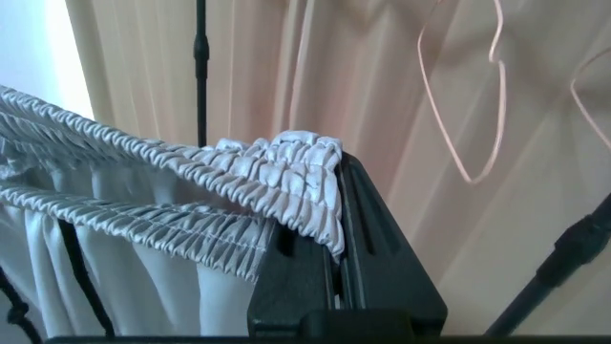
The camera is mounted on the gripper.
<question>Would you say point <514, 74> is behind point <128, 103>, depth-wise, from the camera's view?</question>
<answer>nope</answer>
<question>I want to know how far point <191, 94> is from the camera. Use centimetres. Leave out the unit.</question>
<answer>94.5</answer>
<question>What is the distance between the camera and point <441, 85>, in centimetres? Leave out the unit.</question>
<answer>53.9</answer>
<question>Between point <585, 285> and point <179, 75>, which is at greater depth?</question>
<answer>point <179, 75></answer>
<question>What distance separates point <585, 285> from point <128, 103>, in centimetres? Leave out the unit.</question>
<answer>133.9</answer>
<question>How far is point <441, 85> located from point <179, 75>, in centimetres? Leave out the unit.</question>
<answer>73.5</answer>
